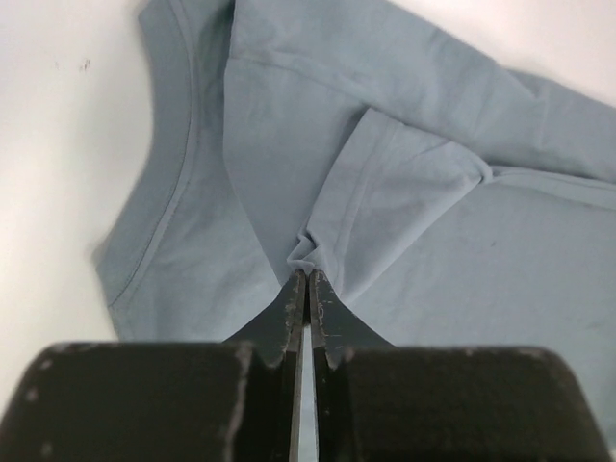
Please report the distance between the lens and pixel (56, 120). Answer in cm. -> 20.8
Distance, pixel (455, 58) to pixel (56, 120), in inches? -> 11.1
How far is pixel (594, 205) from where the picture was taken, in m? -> 0.379
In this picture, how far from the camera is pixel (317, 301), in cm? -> 10.8
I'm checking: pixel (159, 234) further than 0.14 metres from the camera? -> yep
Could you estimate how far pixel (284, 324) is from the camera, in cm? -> 9.0
